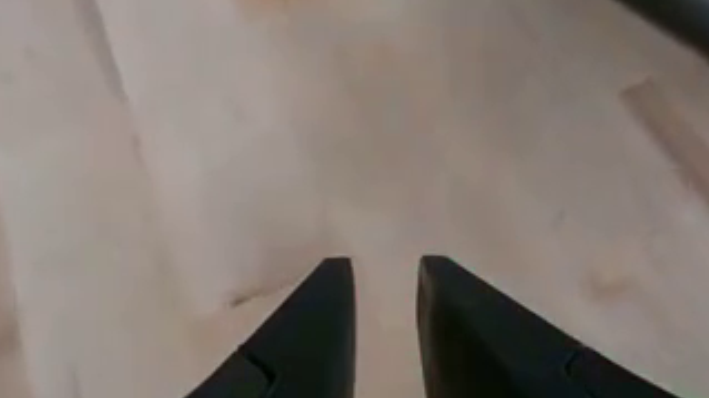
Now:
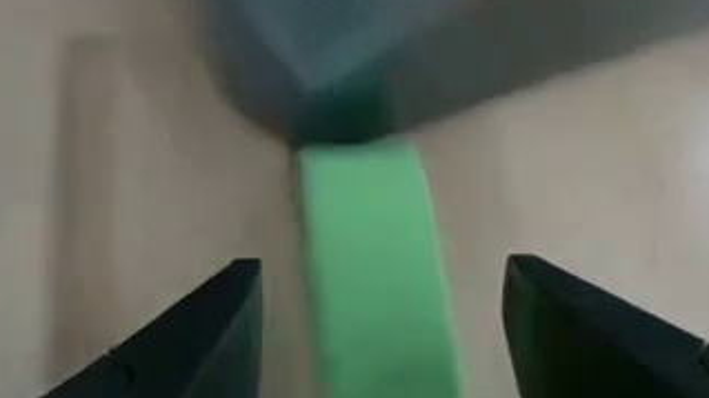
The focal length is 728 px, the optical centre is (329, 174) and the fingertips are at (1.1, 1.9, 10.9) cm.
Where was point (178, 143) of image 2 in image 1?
out of view
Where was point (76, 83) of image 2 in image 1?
[650, 117]
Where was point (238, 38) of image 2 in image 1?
out of view
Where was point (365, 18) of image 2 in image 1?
out of view
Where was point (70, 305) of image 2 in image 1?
out of view
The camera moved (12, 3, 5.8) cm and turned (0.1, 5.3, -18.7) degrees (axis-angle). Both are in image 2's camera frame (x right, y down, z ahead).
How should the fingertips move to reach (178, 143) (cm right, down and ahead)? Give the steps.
In image 1: out of view, so can't triangulate
Estimated depth ≈ 14.0 cm
Right of the camera = (x - centre x) * depth / focal length = (178 - 329) * 14.0 / 728 = -2.9 cm
Down from the camera = (y - centre y) * depth / focal length = (143 - 174) * 14.0 / 728 = -0.6 cm
Offset = (right, down, depth) - fingertips = (-2.9, -0.6, 14.0) - (1.1, 1.9, 10.9) = (-4.0, -2.5, 3.1) cm
Between the fingers? no
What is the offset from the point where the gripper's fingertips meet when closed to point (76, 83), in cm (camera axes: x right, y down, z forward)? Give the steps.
In image 1: (650, 117)
Lens distortion: small
Without the rotation = (650, 117) rotated by (-0.1, -5.3, 18.7) degrees = (575, 212)
Disparity in x = 575 - 76 = 499 px
Pixels from centre = 575 - 329 = 246 px
Depth = (focal length * move right - pixels from centre * move ahead) / disparity = (728 * 12 - 246 * 5.8) / 499 = (8736 - 1426.8) / 499 = 7309.2 / 499 = 14.6 cm
Right of the camera = (x - centre x) * depth / focal length = (76 - 329) * 14.6 / 728 = -5.1 cm
Down from the camera = (y - centre y) * depth / focal length = (83 - 174) * 14.6 / 728 = -1.8 cm
Offset = (right, down, depth) - fingertips = (-5.1, -1.8, 14.6) - (1.1, 1.9, 10.9) = (-6.2, -3.7, 3.7) cm
Between the fingers? no
